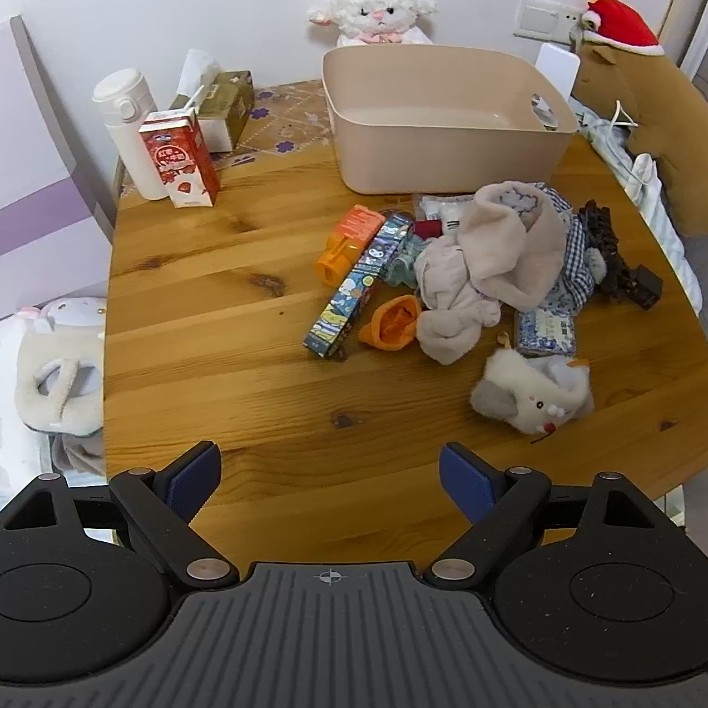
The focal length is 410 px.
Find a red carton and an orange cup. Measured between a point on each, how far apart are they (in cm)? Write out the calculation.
Red carton: pixel (180, 158), depth ≈ 40.8 cm
Orange cup: pixel (339, 255), depth ≈ 39.4 cm
Offset in the image plane ≈ 21.5 cm
Depth offset = 40.8 - 39.4 = 1.4 cm
Straight-line distance = sqrt(offset in the image plane^2 + depth offset^2) = sqrt(21.5^2 + 1.4^2) = 21.5 cm
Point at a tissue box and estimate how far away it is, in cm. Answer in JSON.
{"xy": [227, 108], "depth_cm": 47.6}
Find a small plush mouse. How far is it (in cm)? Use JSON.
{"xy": [533, 394], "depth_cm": 33.4}
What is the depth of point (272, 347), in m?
0.407
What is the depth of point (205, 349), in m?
0.411
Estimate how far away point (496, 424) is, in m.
0.364
